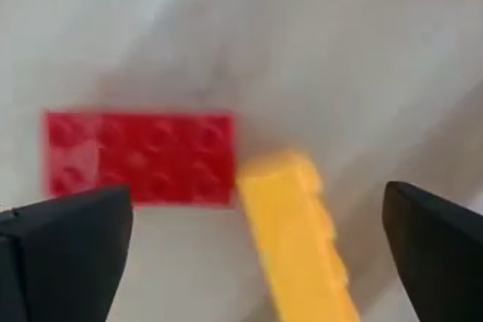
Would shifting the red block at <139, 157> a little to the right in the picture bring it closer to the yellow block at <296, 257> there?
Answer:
yes
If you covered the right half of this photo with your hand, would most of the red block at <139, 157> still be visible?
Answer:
yes
